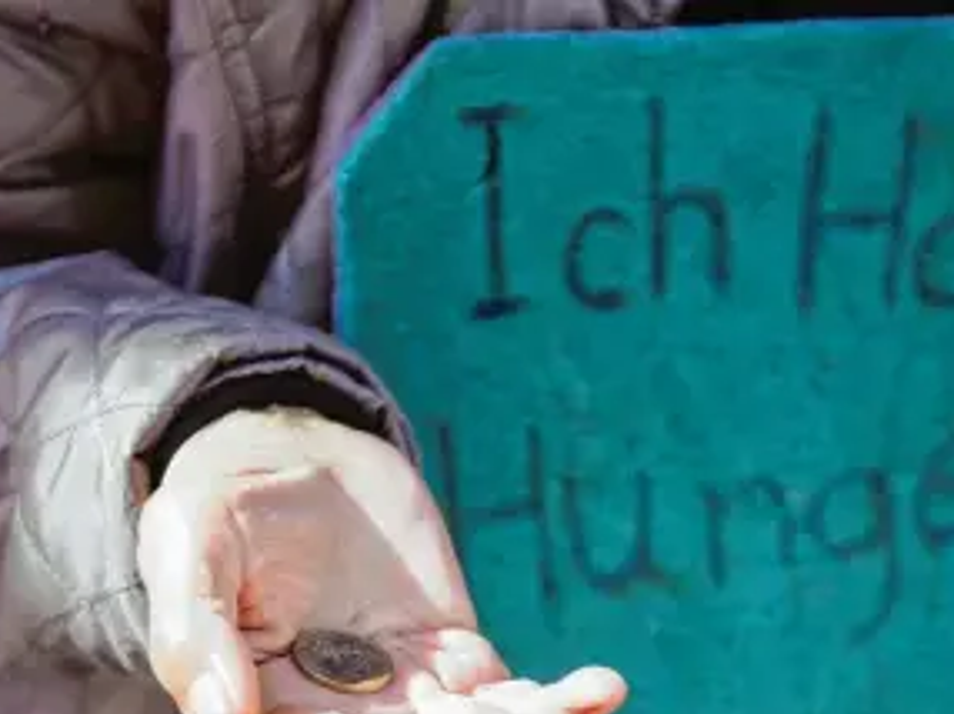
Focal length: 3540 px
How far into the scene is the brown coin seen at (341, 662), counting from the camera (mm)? 905 mm
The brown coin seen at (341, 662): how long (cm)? 2.6 cm
